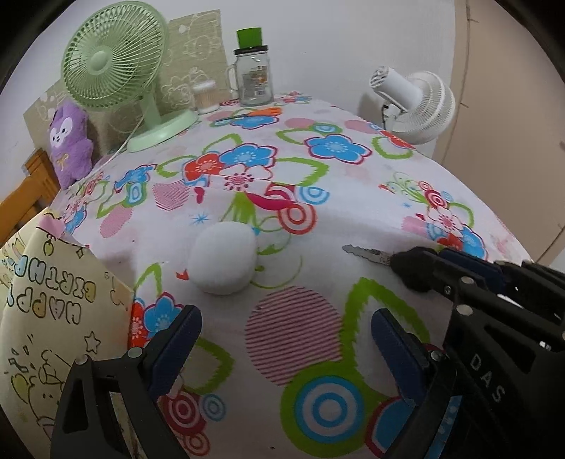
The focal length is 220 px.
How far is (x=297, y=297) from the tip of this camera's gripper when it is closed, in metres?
0.009

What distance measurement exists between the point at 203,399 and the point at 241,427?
1.05 inches

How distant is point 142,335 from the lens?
0.390 ft

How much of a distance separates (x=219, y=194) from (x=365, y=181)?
145 mm

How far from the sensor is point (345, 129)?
286 millimetres

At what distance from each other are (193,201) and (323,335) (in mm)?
169

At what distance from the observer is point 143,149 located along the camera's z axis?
325 mm

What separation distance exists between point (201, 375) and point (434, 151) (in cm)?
136.3

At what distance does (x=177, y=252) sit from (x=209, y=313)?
0.207ft

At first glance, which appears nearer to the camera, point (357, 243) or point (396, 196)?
point (357, 243)

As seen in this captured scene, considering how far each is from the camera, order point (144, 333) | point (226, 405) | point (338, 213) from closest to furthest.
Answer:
point (226, 405), point (144, 333), point (338, 213)

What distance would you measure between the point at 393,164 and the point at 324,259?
165 millimetres

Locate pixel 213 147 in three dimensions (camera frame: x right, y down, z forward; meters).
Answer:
(-0.101, -0.142, 0.274)

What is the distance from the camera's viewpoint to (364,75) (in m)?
0.538

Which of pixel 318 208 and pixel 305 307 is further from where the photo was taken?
pixel 318 208

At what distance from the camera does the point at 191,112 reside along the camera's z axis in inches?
15.09

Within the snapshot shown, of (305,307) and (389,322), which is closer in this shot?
(389,322)

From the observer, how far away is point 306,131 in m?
0.281

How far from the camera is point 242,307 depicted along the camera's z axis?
13.0 cm

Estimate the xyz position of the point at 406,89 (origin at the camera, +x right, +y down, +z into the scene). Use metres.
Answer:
(0.360, -0.465, 0.439)

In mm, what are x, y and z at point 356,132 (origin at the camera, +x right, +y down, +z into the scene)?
(107, -170, 279)

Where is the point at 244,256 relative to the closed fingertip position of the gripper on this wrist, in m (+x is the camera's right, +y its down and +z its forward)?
(-0.025, -0.029, 0.005)

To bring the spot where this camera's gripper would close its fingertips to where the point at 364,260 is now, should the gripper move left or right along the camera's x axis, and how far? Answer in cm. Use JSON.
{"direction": "right", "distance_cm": 5.6}

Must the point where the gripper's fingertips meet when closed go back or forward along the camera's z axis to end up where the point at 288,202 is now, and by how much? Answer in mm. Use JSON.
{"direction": "forward", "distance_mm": 51}

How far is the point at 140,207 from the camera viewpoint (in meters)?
0.204

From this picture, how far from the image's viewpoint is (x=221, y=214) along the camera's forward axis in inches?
7.22

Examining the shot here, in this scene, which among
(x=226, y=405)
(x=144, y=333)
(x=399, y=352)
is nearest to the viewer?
(x=399, y=352)
